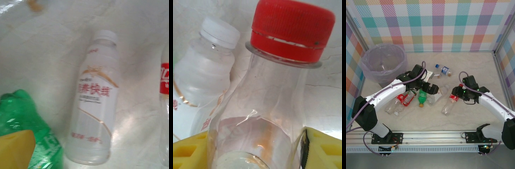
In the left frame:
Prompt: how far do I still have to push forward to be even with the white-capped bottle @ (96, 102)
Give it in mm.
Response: Close to 93 mm.

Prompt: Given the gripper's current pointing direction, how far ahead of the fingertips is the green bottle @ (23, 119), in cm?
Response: Around 6.6 cm to go.

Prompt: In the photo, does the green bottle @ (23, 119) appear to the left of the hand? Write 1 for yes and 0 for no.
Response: 1

